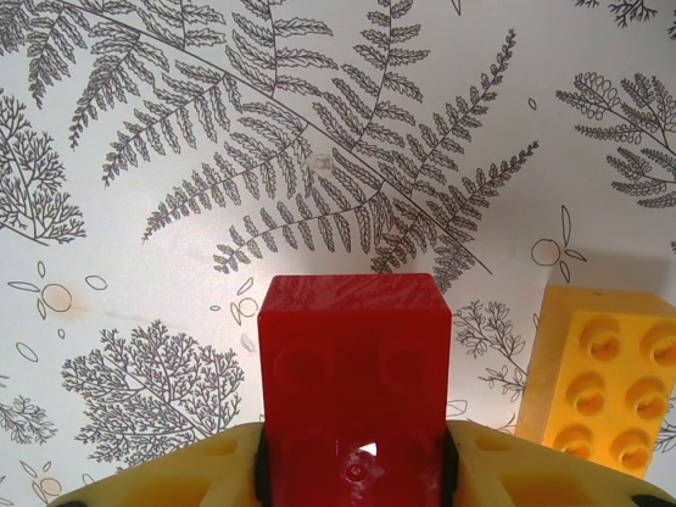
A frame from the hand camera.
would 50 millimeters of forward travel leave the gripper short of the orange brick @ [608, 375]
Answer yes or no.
no
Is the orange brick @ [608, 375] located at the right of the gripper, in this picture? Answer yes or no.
yes
